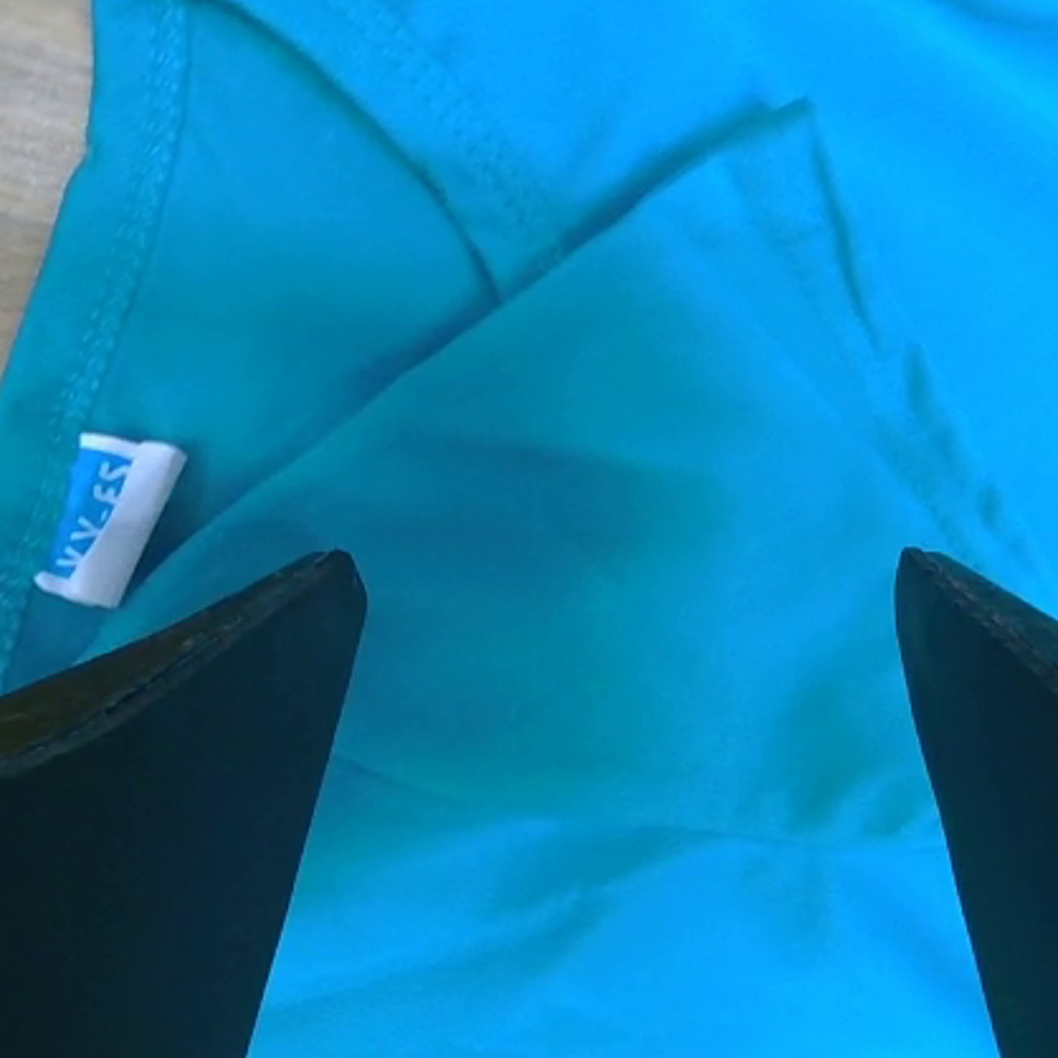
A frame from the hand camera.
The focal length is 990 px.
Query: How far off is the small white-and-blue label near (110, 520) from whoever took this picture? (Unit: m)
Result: I'd say 0.151 m.
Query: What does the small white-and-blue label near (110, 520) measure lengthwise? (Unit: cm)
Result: 2.6 cm.
